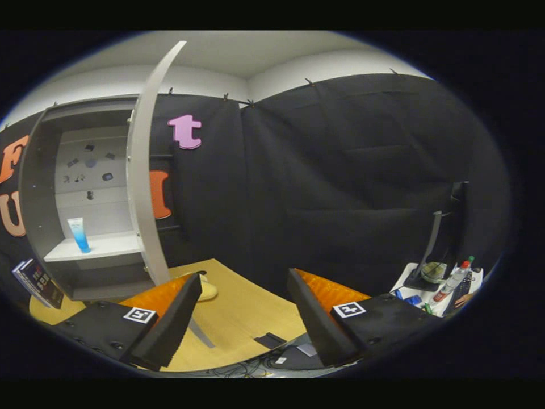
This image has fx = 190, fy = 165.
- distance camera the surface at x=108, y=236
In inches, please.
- 20.1 in
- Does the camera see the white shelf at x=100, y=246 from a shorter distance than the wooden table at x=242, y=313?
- yes
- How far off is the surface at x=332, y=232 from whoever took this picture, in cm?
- 96.1 cm
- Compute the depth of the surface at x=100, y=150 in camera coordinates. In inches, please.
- 20.0 in
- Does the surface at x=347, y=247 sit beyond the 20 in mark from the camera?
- yes
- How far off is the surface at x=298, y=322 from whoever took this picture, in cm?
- 49.0 cm
